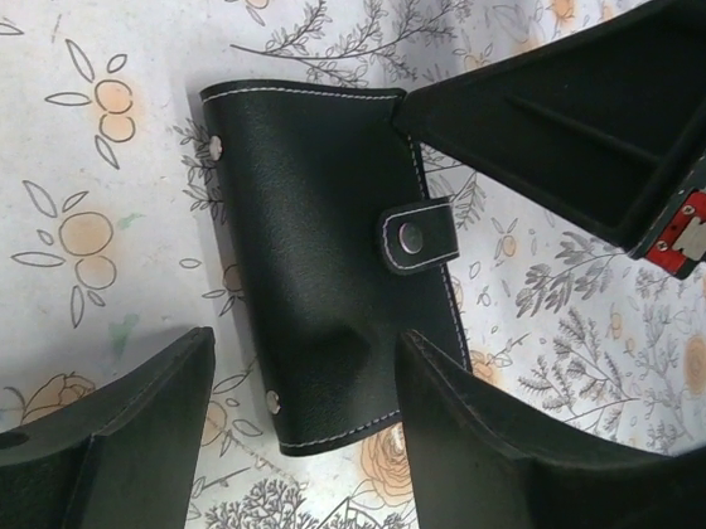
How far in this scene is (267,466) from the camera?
160 mm

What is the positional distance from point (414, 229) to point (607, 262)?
0.16 meters

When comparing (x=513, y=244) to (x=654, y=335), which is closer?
(x=513, y=244)

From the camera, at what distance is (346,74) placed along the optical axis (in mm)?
187

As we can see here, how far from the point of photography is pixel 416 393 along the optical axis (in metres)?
0.12

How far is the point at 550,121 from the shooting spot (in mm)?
160

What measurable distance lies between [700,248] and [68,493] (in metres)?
0.14

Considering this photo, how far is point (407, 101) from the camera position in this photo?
17.8cm

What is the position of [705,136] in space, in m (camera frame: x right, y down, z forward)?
(0.085, -0.031, 0.138)

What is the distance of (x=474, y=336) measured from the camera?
22.3 cm

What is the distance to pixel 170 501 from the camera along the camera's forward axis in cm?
10.3

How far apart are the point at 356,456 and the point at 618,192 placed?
0.11m

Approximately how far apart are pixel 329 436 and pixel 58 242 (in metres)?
0.09

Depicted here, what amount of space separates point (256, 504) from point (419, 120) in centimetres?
12.9

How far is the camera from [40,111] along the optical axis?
0.12m

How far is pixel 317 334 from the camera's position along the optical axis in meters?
0.15

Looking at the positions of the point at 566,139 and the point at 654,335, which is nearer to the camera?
the point at 566,139

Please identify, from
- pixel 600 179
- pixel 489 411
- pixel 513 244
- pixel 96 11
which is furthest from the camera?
pixel 513 244

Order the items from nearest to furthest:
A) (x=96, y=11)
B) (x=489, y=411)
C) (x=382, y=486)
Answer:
(x=489, y=411)
(x=96, y=11)
(x=382, y=486)

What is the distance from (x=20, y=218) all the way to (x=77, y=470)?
8.3 cm

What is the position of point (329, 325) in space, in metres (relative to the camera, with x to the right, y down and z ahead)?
(-0.007, 0.018, 0.156)

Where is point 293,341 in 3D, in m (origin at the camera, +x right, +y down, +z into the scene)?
(-0.017, 0.022, 0.150)

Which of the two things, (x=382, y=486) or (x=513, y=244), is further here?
(x=513, y=244)
